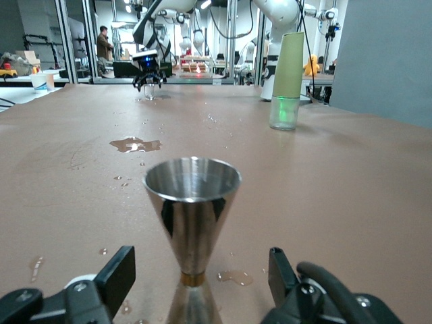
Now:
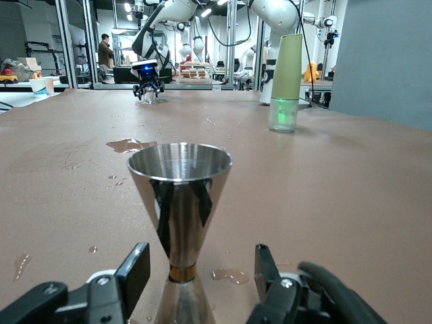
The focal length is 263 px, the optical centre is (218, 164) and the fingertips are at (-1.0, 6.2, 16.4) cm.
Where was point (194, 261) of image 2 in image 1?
[204, 268]
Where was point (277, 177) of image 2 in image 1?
[278, 176]
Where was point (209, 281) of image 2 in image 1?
[215, 283]
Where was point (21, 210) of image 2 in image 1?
[32, 212]
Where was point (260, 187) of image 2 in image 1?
[262, 188]
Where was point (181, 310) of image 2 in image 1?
[192, 312]
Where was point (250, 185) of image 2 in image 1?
[252, 186]
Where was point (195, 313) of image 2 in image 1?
[205, 315]
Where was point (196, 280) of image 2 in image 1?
[205, 285]
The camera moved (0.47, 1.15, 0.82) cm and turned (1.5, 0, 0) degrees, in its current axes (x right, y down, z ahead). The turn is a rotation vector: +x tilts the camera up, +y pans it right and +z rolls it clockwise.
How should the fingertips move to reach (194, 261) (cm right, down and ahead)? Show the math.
Same point in image 1: (204, 268)
Lens distortion: small
With the camera's turn undone = (204, 268) rotated by (-1.5, 0, 0) degrees = (204, 276)
Disparity in y = 276 - 261 = 15 px
Pixels from centre = 276 - 164 = 112 px
Depth = (focal length × move down - pixels from centre × move ahead) / disparity = (263 × 1.15 - 112 × 0.82) / 15 = (302.45 - 91.84) / 15 = 210.61 / 15 = 14.0 cm
Right of the camera = (x - centre x) × depth / focal length = (194 - 218) × 14.0 / 263 = -1.3 cm
Down from the camera = (y - centre y) × depth / focal length = (261 - 164) × 14.0 / 263 = 5.2 cm
From the fingertips = (right, down, depth) - fingertips = (-1.3, 5.2, 14.0) - (-1.0, 6.2, 16.4) = (-0.3, -1.0, -2.4) cm
Would the fingertips close on that exact spot? maybe
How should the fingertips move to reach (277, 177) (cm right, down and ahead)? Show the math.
Same point in image 1: (278, 176)
Lens distortion: small
With the camera's turn undone = (278, 176) rotated by (-1.5, 0, 0) degrees = (278, 183)
Disparity in y = 183 - 177 = 6 px, too small to triangulate
Depth by eye ≈ 40.4 cm
Right of the camera = (x - centre x) × depth / focal length = (277 - 218) × 40.4 / 263 = 9.1 cm
Down from the camera = (y - centre y) × depth / focal length = (177 - 164) × 40.4 / 263 = 2.0 cm
From the fingertips = (right, down, depth) - fingertips = (9.1, 2.0, 40.4) - (-1.0, 6.2, 16.4) = (10.1, -4.2, 24.0) cm
Would the fingertips close on that exact spot? no
